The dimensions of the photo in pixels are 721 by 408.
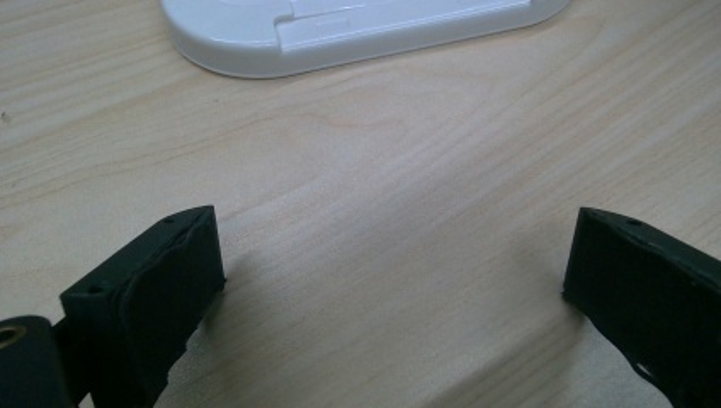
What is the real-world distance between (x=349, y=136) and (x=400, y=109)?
2.1 cm

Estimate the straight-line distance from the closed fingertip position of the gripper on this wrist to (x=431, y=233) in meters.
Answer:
0.013

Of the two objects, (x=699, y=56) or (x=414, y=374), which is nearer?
(x=414, y=374)

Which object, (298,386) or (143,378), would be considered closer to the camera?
(143,378)

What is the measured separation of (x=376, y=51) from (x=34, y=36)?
0.133m

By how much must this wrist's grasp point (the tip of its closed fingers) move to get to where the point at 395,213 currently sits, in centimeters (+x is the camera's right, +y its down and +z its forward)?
(0.1, -0.5, -0.5)

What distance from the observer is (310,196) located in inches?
4.37

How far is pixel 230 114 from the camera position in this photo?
0.125m

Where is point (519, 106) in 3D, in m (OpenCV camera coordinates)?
(0.055, -0.034, 0.126)

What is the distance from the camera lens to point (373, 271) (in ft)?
0.330

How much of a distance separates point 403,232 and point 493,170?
0.036 m

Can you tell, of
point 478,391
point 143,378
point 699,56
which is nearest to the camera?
point 143,378

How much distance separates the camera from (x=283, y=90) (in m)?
0.129

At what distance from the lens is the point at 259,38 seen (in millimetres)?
124

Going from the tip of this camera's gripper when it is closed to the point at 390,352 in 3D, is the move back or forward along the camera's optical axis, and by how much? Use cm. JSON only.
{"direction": "back", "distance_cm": 2.2}

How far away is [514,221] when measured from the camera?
4.22 inches

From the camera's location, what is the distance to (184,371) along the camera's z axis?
0.292ft

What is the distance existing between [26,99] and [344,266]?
12.7 centimetres

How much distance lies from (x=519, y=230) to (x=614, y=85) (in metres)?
0.072

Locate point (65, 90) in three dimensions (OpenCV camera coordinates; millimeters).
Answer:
(-105, -40, 130)

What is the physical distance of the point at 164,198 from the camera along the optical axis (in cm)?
11.1

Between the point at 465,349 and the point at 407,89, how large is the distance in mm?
86

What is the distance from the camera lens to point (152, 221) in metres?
0.107

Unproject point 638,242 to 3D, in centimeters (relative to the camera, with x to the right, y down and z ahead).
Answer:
(5.0, 0.7, 6.5)

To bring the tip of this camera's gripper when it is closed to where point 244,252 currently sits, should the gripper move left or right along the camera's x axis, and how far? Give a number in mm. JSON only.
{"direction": "left", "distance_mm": 42}

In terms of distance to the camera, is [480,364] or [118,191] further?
[118,191]

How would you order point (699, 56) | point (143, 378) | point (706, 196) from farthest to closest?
point (699, 56) → point (706, 196) → point (143, 378)
